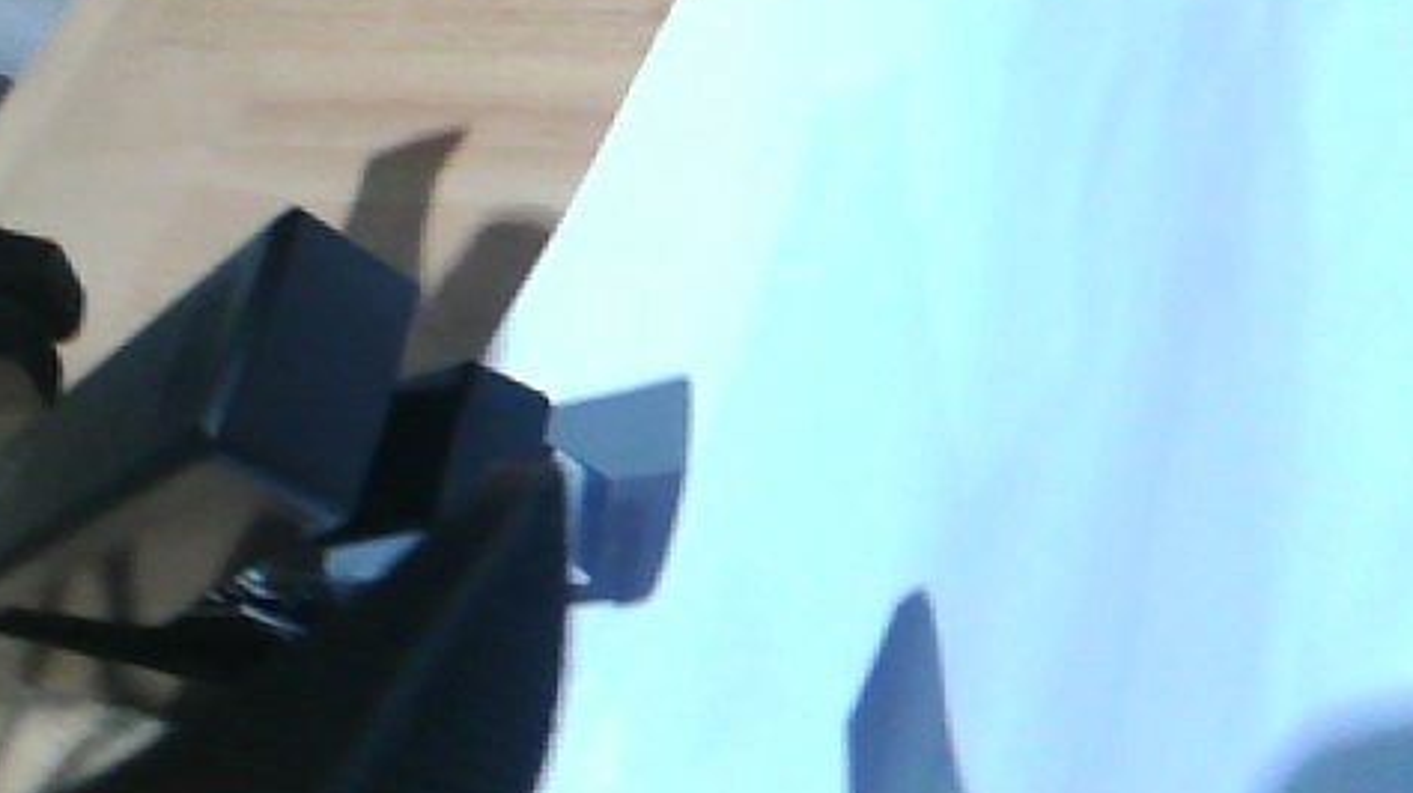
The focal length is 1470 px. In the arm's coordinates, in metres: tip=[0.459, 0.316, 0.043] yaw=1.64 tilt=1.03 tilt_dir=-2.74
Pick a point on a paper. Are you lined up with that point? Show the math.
Paper: pixel (1095, 183)
Spot straight below the gripper: (1048, 678)
Error right in the picture ≈ 0.008 m
Error up in the picture ≈ 0.063 m
Picture right, in the arm's axes = (cos(yaw), sin(yaw)) = (cos(1.64), sin(1.64)) = (-0.069, 0.998)
Picture up, in the arm's axes = (-sin(yaw), cos(yaw)) = (-0.998, -0.069)
Move = error right × picture right + error up × picture up = 0.008 × (-0.069, 0.998) + 0.063 × (-0.998, -0.069) = (-0.063, 0.004) m
New position = tip + move = (0.459, 0.316) + (-0.063, 0.004) = (0.396, 0.320) m
Distance to move = √((-0.063)² + 0.004²) = 0.063 m
Lined up (within 0.02 m)? 0.063 ≥ 0.02, so no
